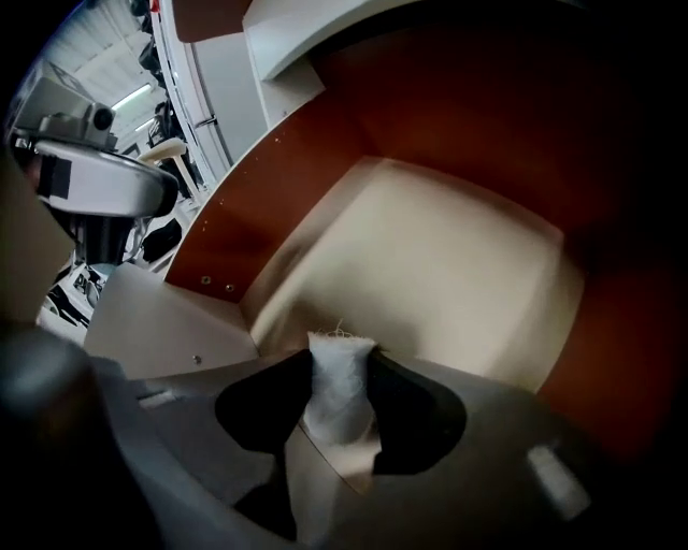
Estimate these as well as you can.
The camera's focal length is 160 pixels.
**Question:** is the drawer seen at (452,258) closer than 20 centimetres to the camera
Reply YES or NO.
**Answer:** YES.

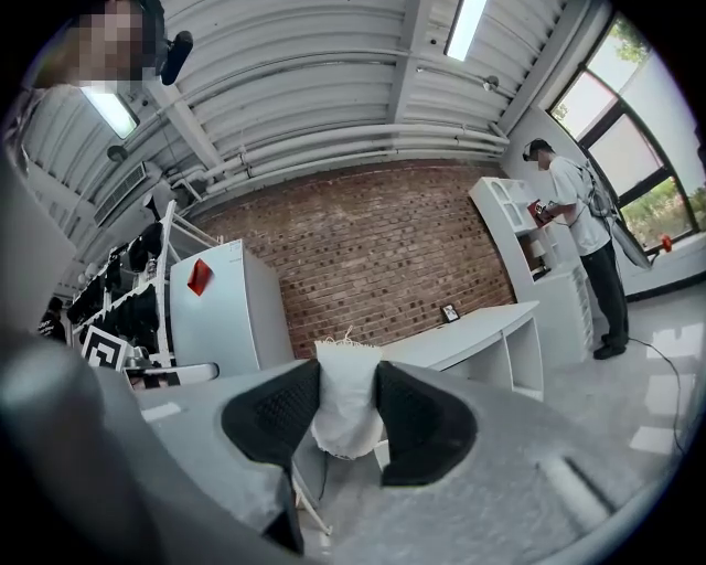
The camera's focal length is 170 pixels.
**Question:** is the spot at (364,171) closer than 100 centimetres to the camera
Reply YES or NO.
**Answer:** NO.

